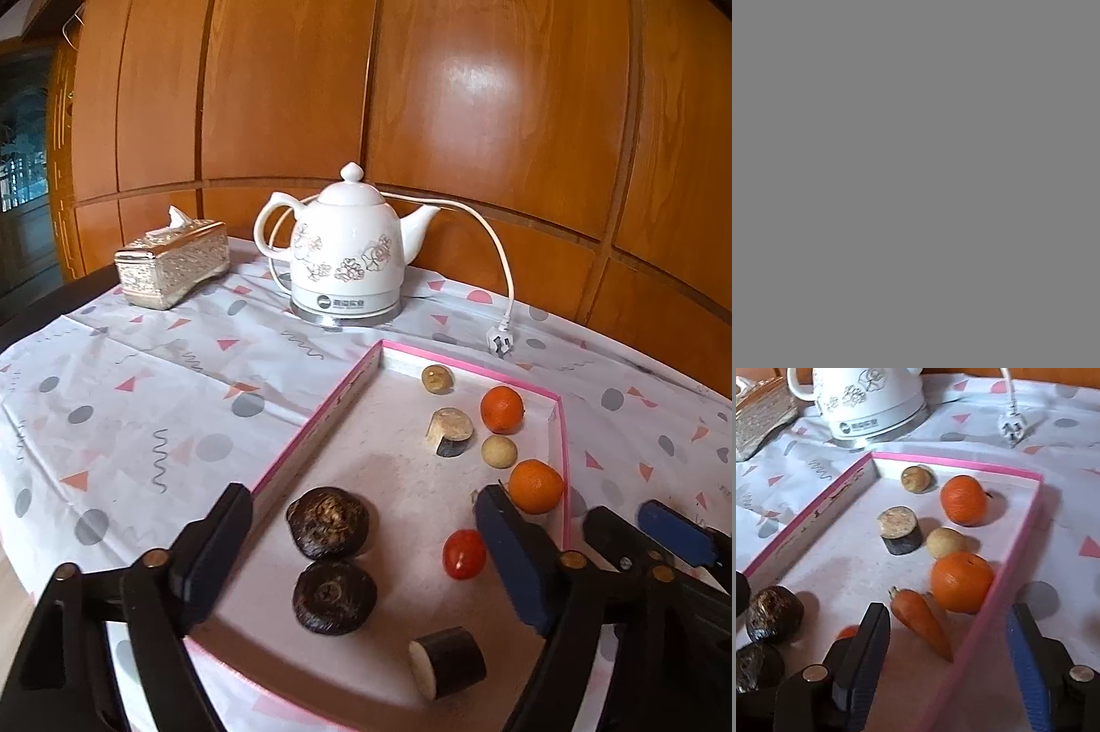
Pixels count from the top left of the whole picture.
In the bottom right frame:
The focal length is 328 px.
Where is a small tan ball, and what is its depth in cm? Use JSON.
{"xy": [946, 542], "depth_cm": 22.8}
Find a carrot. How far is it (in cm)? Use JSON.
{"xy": [922, 623], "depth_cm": 18.7}
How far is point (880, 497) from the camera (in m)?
0.318
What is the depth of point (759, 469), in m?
0.452
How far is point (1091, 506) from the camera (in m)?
0.262
